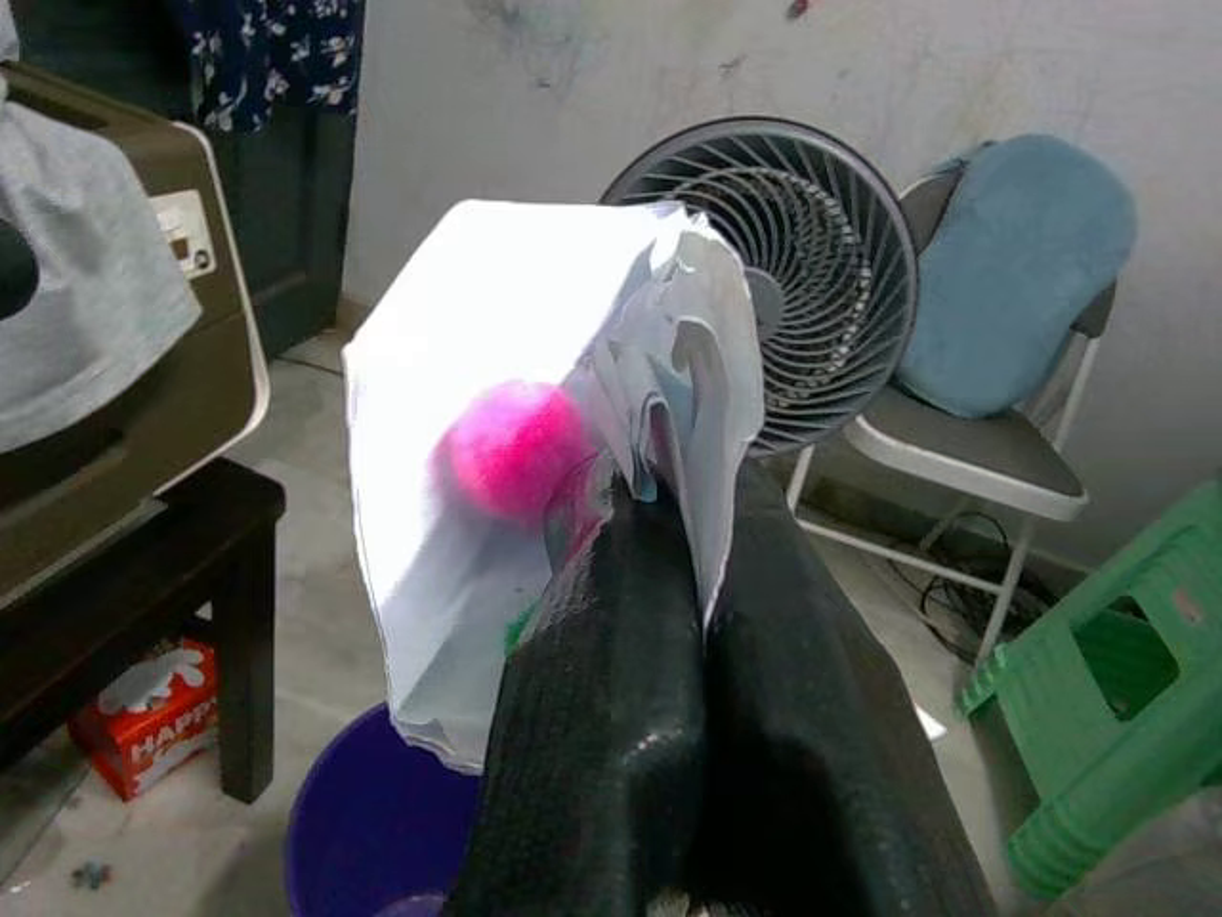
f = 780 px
Q1. Width across the pink pompom at <520, 438>, please. Round it.
A1. 2 centimetres.

Q2. I'd like the distance from the camera to the pink pompom at <520, 438>. Round it.
A2. 11 centimetres.

